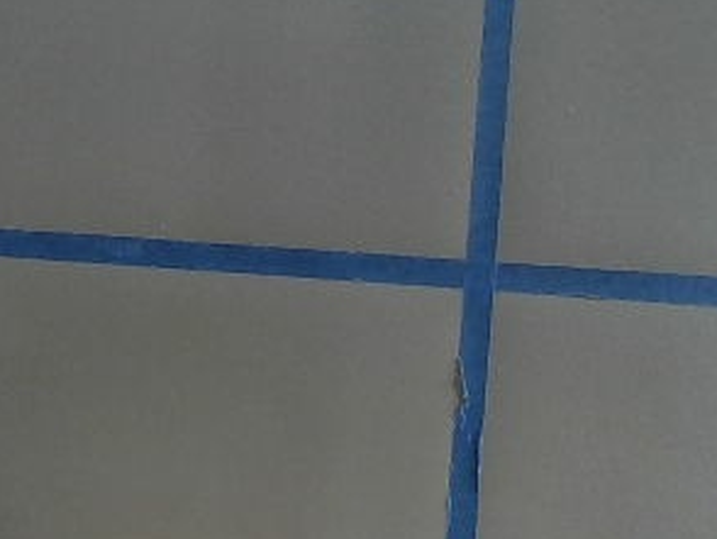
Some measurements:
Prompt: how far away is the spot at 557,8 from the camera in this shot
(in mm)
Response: 389

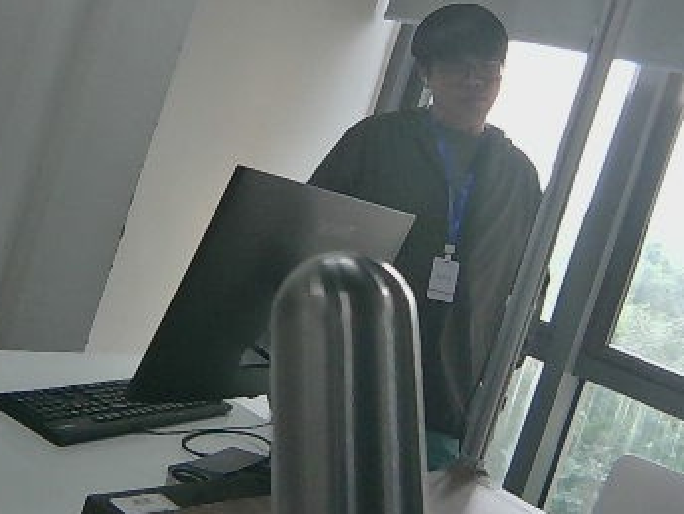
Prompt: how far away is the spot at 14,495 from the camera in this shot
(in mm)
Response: 1089

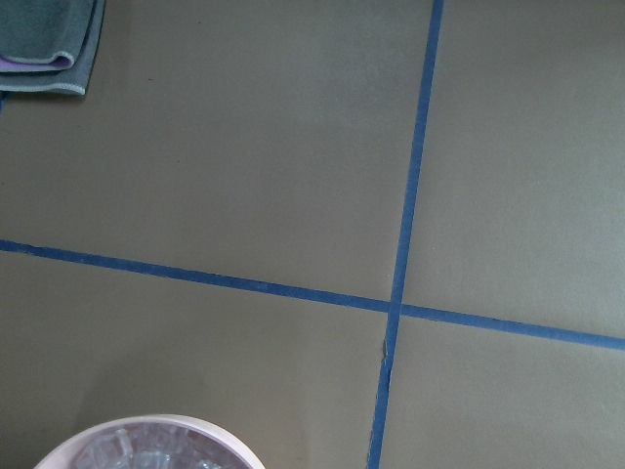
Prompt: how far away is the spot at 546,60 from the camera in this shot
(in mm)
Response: 428

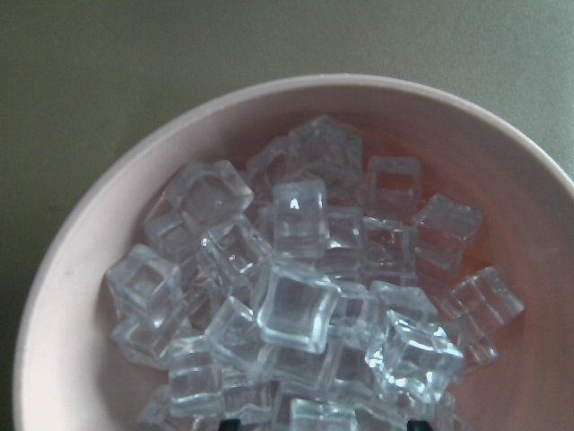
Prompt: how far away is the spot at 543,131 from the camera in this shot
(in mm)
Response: 236

